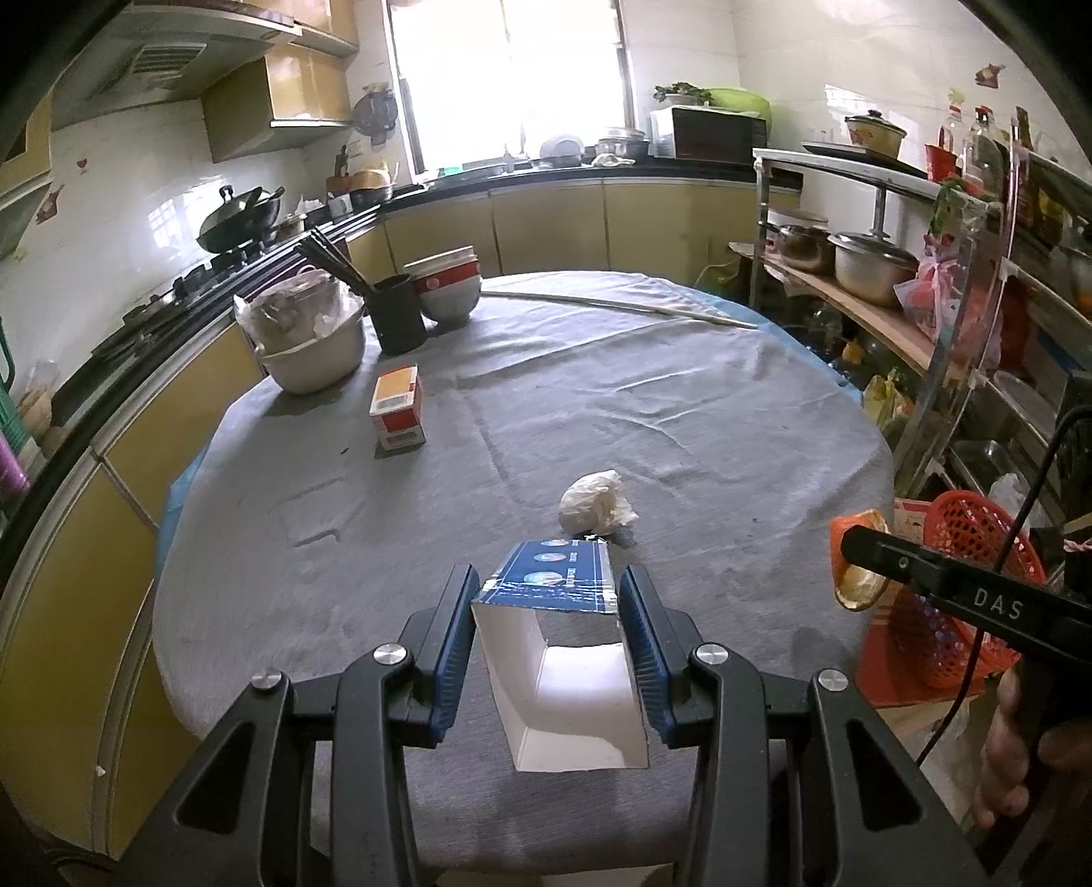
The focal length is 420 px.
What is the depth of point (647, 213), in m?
1.364
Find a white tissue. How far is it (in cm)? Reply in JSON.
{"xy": [593, 506], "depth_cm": 28.3}
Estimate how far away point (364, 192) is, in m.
1.458
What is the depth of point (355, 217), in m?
1.144
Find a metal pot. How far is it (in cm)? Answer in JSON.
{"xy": [248, 217], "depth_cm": 83.4}
